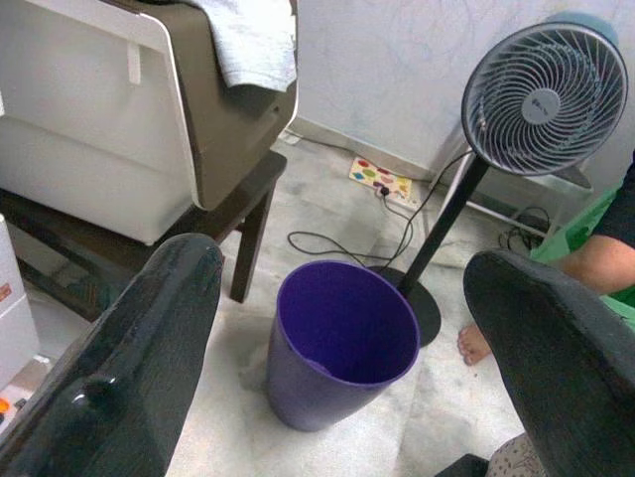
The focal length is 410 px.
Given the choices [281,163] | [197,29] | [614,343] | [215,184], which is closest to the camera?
[614,343]

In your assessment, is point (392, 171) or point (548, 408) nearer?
point (548, 408)

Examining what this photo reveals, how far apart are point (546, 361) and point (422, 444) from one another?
100.5 cm

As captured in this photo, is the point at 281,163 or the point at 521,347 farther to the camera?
the point at 281,163

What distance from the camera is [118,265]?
1.699 feet

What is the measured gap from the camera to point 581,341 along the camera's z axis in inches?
2.52

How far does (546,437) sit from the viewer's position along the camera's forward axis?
7.3cm

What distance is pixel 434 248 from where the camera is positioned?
42.27 inches

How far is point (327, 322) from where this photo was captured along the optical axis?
0.933 meters

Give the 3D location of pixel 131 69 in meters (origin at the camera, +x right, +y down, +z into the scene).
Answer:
(-0.166, -0.149, 0.356)

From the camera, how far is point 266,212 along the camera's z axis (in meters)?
0.893

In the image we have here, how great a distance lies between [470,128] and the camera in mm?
778

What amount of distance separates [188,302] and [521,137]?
0.817m

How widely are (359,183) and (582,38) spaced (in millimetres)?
1056

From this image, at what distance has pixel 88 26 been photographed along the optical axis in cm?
33.8

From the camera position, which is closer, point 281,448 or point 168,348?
point 168,348

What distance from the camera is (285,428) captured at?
877 mm

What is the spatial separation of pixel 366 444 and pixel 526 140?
721 mm

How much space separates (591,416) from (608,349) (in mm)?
11

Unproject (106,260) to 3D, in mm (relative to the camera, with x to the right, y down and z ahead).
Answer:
(-274, 30, 518)

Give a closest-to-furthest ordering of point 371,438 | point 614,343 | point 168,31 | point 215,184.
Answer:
point 614,343 → point 168,31 → point 215,184 → point 371,438

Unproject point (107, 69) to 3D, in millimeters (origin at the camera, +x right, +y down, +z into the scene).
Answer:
(-191, -152, 362)

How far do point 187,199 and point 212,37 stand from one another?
17.7 cm
